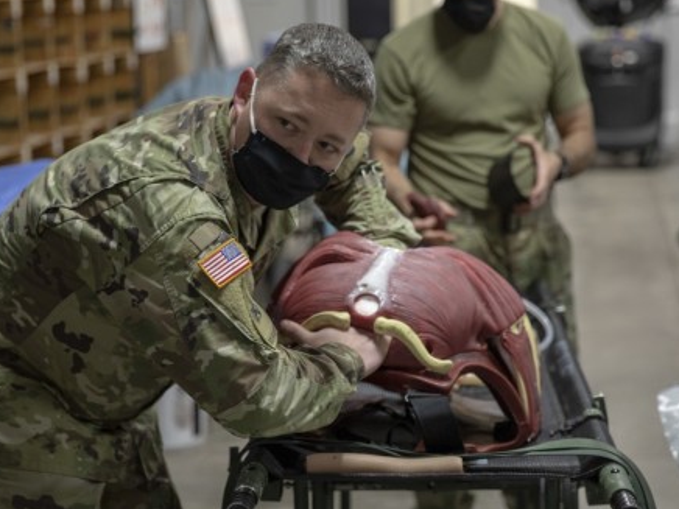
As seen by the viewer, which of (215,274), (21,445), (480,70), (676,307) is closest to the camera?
(215,274)

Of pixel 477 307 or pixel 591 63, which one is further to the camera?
pixel 591 63

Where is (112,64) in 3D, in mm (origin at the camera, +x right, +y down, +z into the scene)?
(-1320, -1107, 8345)

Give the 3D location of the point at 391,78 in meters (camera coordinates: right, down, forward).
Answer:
(0.12, -0.42, 3.40)

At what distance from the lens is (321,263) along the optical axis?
2.36 metres

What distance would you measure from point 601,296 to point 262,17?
4474 mm

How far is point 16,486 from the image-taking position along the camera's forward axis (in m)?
2.22

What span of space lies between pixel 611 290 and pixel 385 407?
5173 millimetres

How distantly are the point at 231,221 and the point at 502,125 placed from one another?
4.89 ft

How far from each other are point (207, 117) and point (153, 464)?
2.09ft

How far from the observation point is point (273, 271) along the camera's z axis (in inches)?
255

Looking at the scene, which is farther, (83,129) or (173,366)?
(83,129)

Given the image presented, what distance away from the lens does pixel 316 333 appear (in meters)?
2.16

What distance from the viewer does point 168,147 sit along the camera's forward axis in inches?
78.7

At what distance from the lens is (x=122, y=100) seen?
855 centimetres

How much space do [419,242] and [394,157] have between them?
775 mm

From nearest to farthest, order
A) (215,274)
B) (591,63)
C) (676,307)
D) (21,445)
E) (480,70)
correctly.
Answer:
(215,274) → (21,445) → (480,70) → (676,307) → (591,63)

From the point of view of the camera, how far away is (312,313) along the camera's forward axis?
7.34 ft

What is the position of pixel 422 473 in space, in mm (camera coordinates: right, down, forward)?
(118, 312, 2033)

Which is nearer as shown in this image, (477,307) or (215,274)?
(215,274)

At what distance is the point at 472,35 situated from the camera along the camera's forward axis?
342cm

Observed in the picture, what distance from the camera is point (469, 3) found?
3345 mm

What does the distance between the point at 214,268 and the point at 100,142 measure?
328 mm
